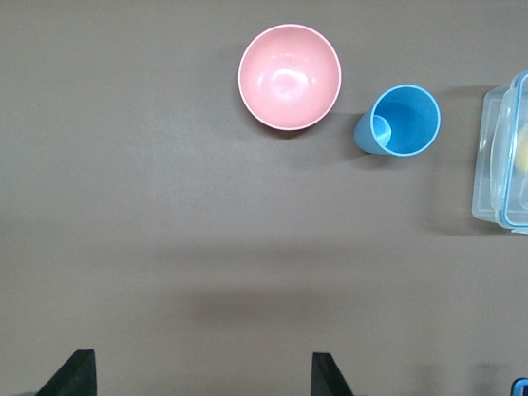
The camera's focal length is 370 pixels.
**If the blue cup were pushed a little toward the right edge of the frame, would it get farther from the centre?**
yes

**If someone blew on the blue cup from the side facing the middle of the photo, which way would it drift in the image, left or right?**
right

